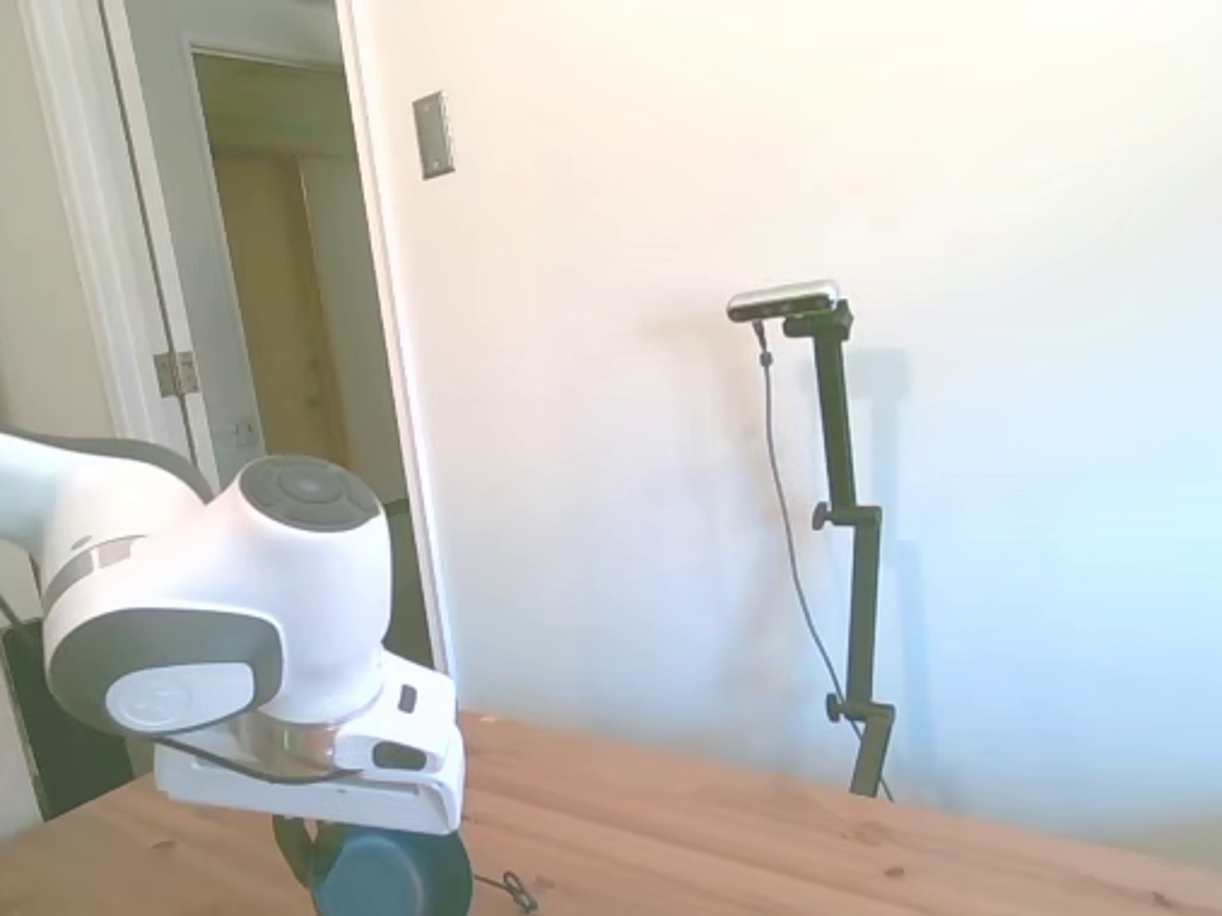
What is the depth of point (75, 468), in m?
0.51
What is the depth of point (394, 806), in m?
0.61
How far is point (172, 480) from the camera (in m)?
0.53
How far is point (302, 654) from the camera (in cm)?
49.3
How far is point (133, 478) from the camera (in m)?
0.52
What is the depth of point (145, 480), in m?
0.52
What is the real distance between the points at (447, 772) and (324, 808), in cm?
9.5
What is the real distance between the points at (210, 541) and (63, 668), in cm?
9.0
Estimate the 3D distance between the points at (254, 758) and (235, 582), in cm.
17.6
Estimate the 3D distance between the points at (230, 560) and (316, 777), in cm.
19.5
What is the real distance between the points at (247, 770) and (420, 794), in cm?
11.0
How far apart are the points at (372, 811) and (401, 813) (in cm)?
1.9
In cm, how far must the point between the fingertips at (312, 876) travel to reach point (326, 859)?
4.3
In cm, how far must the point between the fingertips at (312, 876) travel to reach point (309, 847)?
4.4
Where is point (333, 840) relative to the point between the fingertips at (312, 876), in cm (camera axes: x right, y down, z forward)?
2.3, -3.9, -4.7
